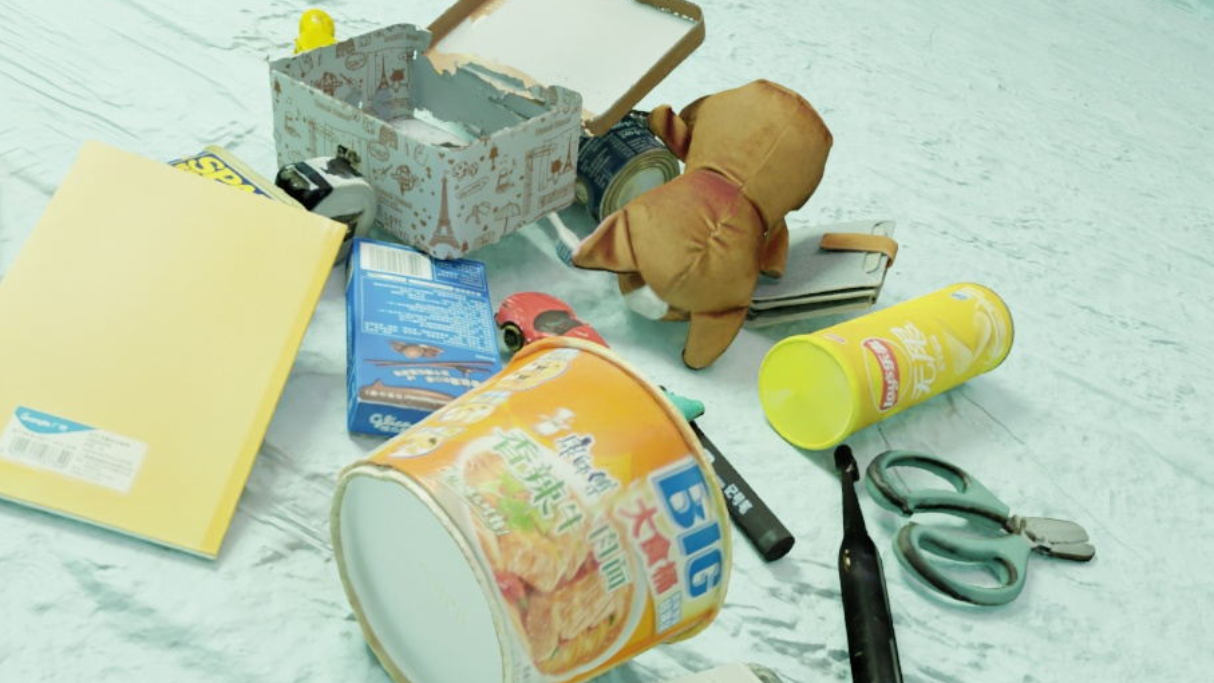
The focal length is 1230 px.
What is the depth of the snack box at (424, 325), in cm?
70.7
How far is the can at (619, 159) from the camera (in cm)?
91.7
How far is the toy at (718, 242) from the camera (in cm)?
82.7
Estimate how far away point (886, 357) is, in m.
0.782
